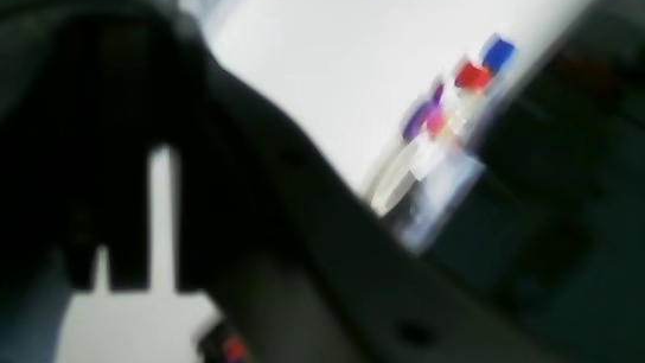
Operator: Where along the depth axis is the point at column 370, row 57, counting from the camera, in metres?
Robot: around 0.551 metres
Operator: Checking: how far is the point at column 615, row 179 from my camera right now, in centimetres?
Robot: around 365.5 centimetres
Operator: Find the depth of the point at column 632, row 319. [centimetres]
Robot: around 346.0 centimetres
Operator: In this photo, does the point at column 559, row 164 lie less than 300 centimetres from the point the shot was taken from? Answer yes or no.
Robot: no
